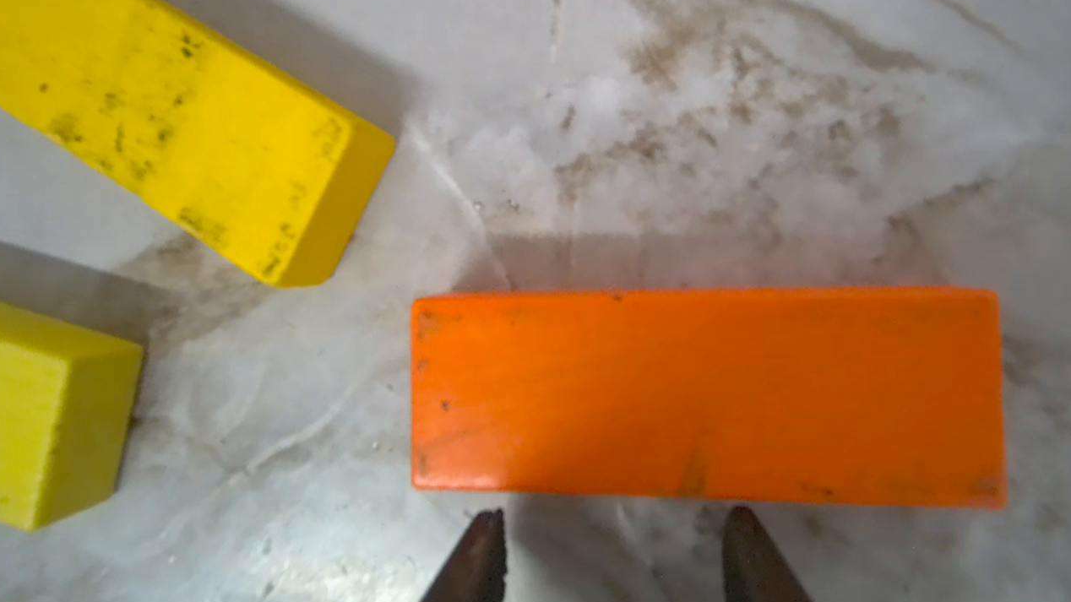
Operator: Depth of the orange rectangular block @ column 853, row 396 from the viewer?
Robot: Approx. 8.2cm.
